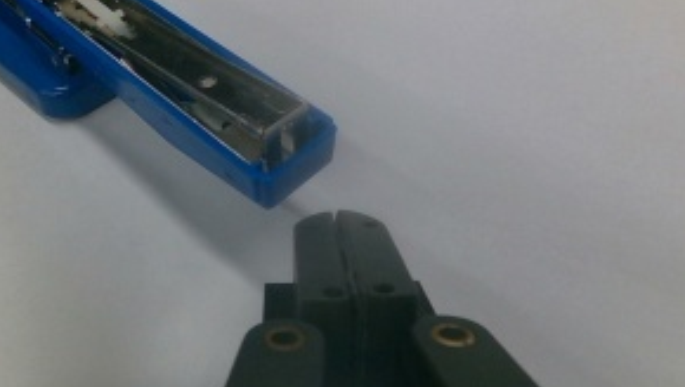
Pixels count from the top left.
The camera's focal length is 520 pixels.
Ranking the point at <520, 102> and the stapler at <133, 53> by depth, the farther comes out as the point at <520, 102>.
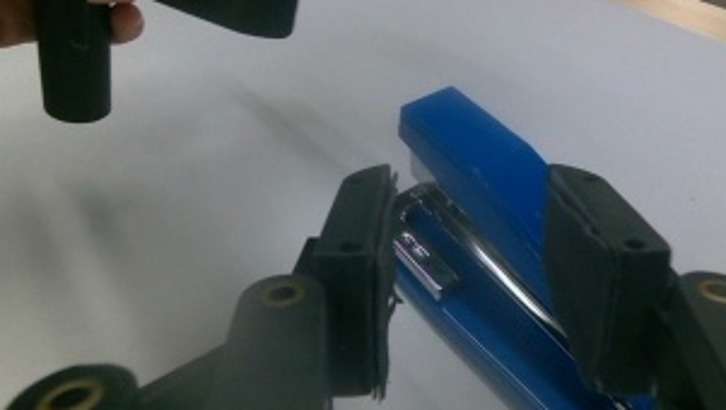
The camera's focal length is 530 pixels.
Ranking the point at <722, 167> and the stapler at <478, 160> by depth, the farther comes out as the point at <722, 167>.
